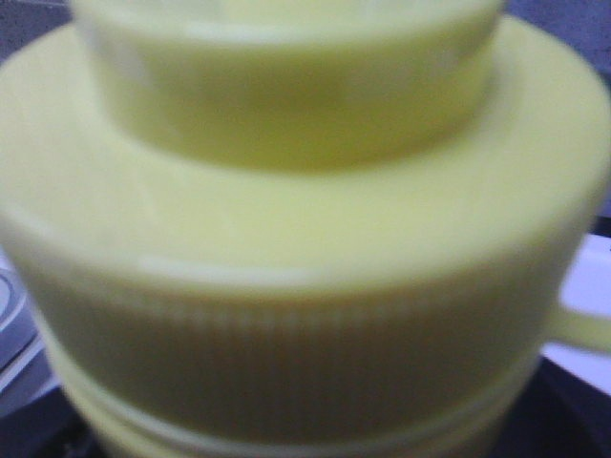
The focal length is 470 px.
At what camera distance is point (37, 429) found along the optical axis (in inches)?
2.70

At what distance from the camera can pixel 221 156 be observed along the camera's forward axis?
0.099m

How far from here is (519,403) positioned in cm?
8.4

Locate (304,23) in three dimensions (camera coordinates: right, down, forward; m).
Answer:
(0.000, -0.042, 0.103)

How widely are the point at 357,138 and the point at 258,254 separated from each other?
0.036m

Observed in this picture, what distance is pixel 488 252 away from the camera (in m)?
0.093

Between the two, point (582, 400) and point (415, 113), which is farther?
point (415, 113)

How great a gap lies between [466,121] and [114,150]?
82 millimetres

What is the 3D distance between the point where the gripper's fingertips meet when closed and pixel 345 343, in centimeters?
3.8

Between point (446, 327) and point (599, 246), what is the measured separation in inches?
8.88

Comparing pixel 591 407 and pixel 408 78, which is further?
pixel 408 78

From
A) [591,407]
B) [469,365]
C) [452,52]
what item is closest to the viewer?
[591,407]

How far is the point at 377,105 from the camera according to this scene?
104 mm

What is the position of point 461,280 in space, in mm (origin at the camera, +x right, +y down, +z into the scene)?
(30, 12, 88)

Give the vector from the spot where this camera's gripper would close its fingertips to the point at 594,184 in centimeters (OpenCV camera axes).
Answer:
(8.1, -4.2, 2.1)

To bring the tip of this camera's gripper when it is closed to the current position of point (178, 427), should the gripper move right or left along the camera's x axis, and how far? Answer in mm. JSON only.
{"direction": "left", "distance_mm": 25}

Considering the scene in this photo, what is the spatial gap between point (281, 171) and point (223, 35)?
0.103 ft

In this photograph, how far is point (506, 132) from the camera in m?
0.119

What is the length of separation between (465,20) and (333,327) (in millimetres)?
89

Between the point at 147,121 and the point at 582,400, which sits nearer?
the point at 582,400

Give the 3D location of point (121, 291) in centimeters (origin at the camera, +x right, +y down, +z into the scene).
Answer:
(-3.0, 1.2, 7.9)

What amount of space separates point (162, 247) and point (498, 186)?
0.073 m

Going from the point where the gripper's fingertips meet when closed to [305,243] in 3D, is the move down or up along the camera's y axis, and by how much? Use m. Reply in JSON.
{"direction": "up", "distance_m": 0.027}

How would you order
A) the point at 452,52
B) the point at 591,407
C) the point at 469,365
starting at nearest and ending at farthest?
the point at 591,407 → the point at 469,365 → the point at 452,52

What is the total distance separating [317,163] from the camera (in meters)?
0.099

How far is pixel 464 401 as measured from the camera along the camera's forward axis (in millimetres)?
97

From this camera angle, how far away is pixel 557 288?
0.191 m
